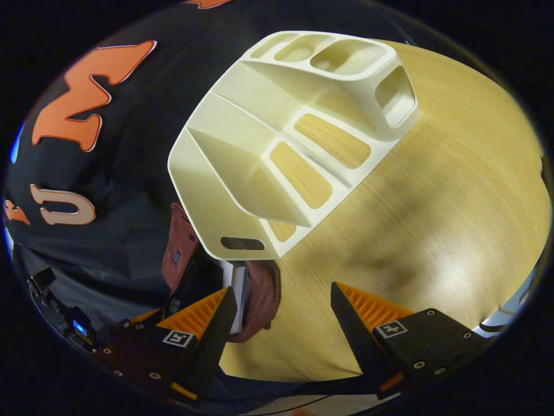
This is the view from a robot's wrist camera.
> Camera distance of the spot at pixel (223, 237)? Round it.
0.25m
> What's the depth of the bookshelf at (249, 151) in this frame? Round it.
0.36m
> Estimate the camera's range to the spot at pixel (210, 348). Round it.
0.07m
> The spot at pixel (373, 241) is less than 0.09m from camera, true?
nope
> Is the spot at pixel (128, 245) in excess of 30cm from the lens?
yep
